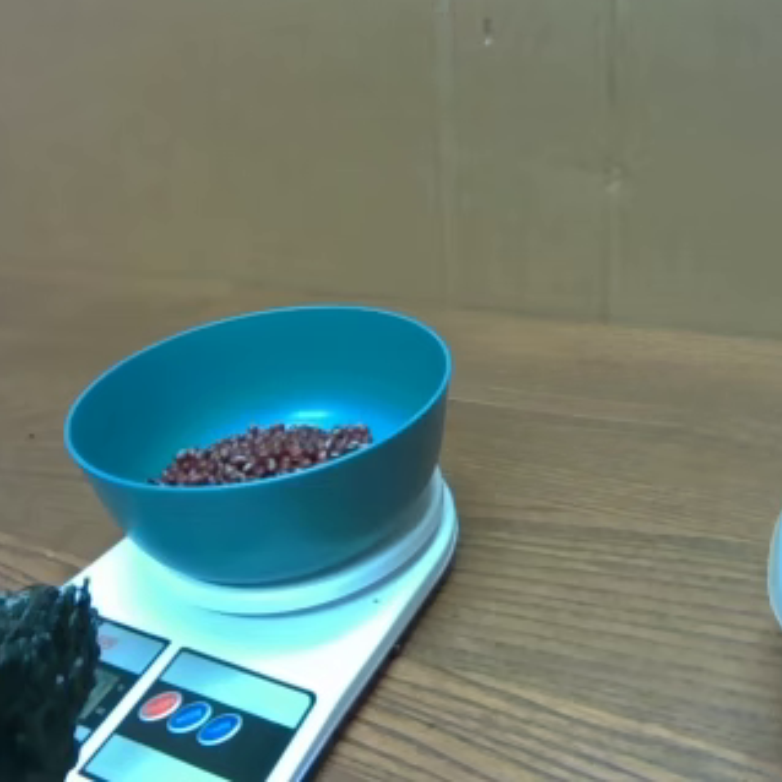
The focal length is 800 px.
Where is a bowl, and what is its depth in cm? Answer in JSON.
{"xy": [324, 366], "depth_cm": 43.4}
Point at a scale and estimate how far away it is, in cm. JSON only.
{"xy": [241, 668], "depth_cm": 31.1}
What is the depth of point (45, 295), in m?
0.800
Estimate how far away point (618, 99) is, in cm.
59.2
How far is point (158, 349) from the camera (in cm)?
40.0
